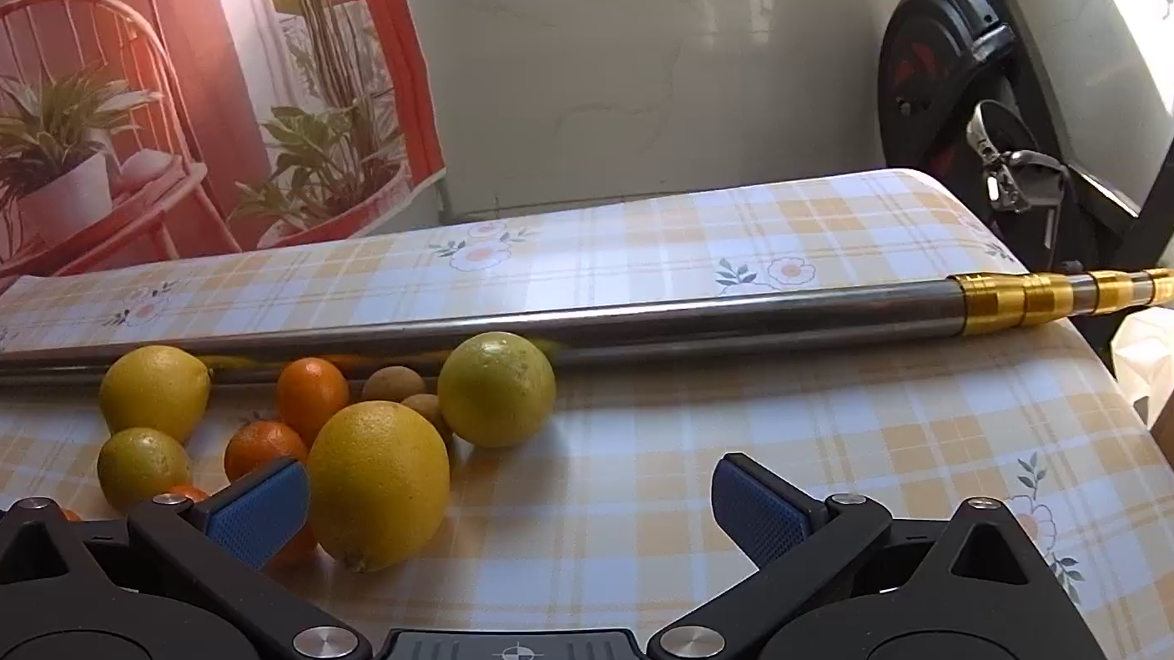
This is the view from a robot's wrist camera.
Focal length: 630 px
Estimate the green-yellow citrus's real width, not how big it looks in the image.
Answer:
4.8 cm.
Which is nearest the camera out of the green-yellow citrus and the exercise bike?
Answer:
The green-yellow citrus.
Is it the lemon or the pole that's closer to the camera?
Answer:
The lemon.
